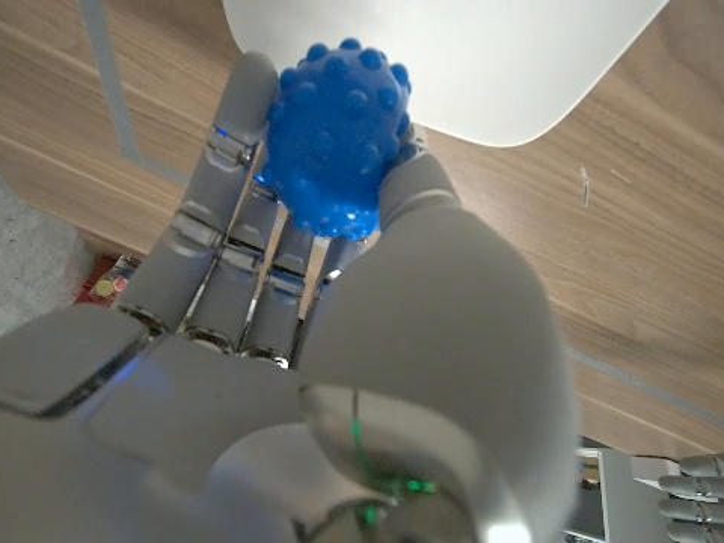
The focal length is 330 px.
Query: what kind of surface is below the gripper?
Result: Light brown wood-grain tabletop
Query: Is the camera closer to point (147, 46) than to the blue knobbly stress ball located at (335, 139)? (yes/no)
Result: No
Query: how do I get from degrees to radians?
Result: Multiply the degrees by pi and divide by 180.
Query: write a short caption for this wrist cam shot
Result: A grey robot hand holds a blue knobbly ball above a wooden surface.
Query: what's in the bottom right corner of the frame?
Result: Fingers of another grey robot hand
